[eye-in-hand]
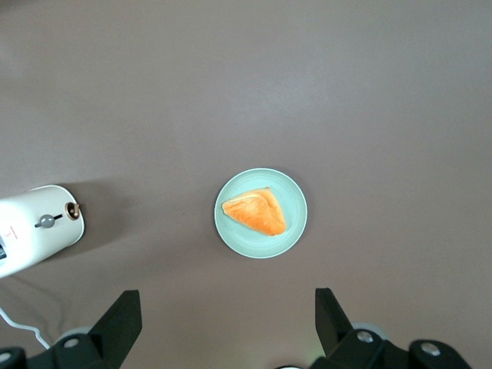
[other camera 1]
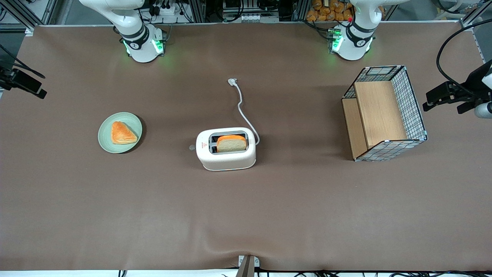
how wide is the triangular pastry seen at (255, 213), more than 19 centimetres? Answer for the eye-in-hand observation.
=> No.
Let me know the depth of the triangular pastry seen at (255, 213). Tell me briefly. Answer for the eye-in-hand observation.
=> Maybe 61.4 centimetres.
